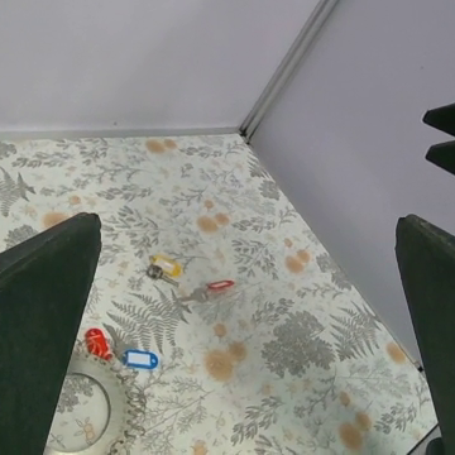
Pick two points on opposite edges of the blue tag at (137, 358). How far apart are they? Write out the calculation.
Physical size ≈ 4.6 cm
Edge pixels: (122, 356), (157, 361)
Size in the image = √((157 - 122)² + (361 - 356)²) = 35 px
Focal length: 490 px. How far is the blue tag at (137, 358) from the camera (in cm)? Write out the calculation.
Depth = focal length · physical size / size in the image = 490 · 4.6 / 35 = 64.4 cm
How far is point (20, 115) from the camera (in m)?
0.818
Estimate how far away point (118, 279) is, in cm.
71.1
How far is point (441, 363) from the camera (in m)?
0.114
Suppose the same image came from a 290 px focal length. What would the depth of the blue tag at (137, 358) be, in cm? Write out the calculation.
Depth = focal length · physical size / size in the image = 290 · 4.6 / 35 = 38.1 cm
